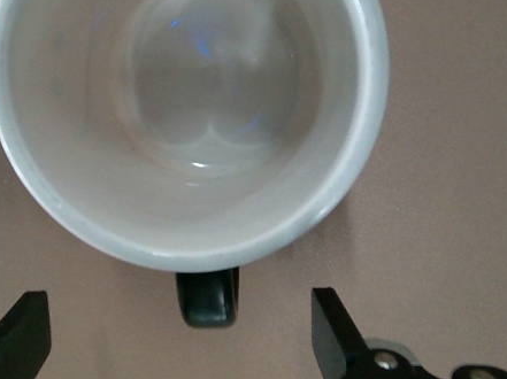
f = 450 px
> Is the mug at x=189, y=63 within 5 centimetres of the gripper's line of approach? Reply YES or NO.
NO
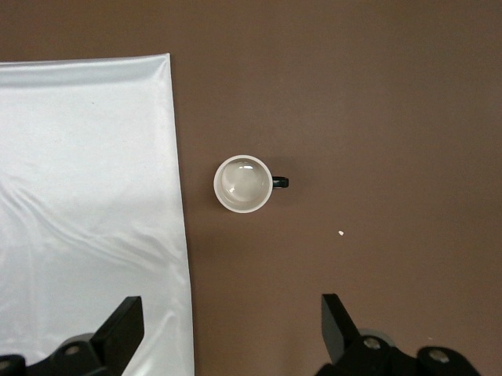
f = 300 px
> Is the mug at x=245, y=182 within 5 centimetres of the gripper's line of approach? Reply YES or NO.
YES
